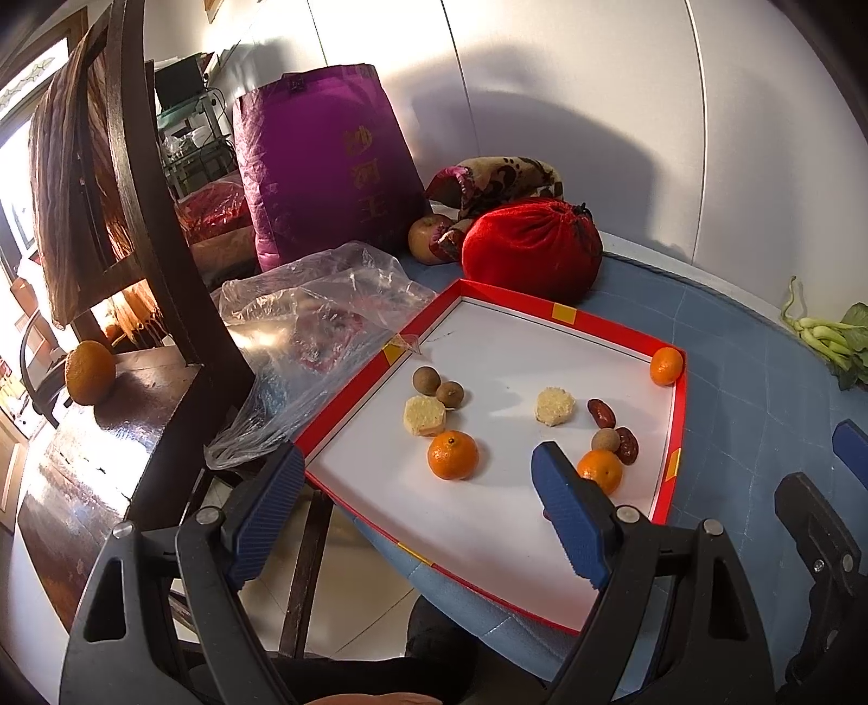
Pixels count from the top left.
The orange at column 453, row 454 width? 1.4 inches
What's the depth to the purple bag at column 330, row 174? 14.6 inches
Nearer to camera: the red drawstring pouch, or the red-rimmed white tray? the red-rimmed white tray
